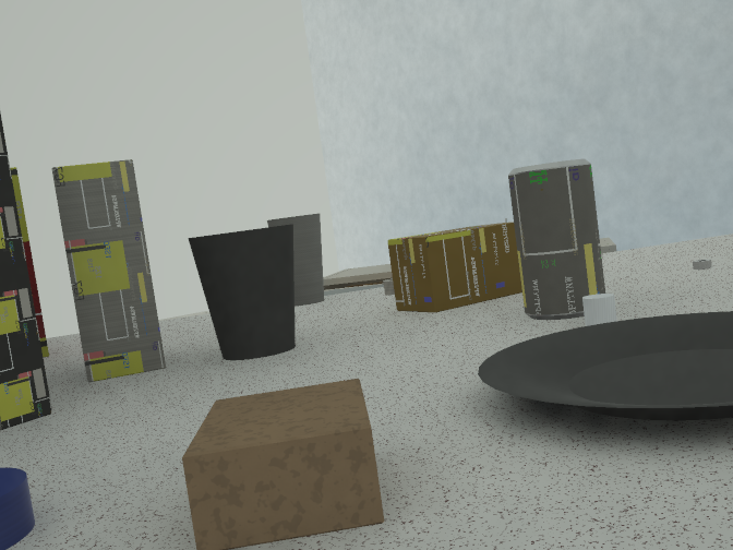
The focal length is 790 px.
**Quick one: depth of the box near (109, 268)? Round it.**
63 cm or so.

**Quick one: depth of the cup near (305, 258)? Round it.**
98 cm or so.

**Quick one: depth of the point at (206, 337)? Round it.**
80 cm or so.

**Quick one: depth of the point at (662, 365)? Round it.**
40 cm or so.

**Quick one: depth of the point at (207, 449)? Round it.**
26 cm or so.

